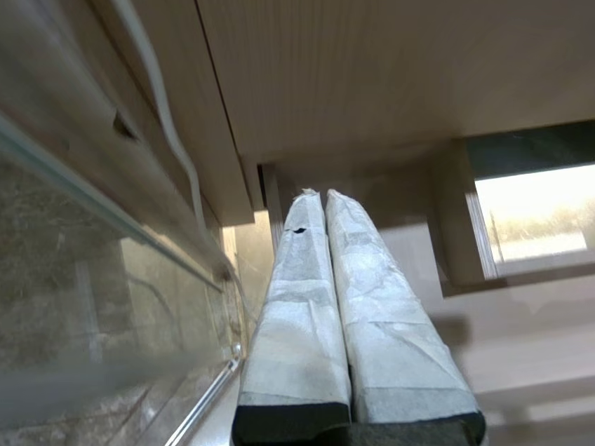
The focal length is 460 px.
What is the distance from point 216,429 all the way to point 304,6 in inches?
26.97

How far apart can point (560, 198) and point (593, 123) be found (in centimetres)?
13.2

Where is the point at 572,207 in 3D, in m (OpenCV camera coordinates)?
(0.379, -0.022, 0.641)

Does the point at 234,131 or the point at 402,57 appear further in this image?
the point at 234,131

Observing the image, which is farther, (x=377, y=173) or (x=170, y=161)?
(x=377, y=173)

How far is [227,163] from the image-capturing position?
44.4cm

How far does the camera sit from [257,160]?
47.7 centimetres

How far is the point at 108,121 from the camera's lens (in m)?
0.259

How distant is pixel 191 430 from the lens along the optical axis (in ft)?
2.359

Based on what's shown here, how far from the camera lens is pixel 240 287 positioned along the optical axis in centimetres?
78.6

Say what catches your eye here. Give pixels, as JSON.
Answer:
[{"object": "glass panel", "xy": [8, 264]}]

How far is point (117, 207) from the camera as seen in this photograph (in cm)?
31.8

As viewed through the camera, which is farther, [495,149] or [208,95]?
[495,149]

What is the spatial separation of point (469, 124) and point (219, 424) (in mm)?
596

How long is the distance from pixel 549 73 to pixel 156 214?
0.348 metres

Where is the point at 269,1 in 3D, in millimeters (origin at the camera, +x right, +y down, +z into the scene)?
(-15, -117, 241)

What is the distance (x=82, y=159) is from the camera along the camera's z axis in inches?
10.54

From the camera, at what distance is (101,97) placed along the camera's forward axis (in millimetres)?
237
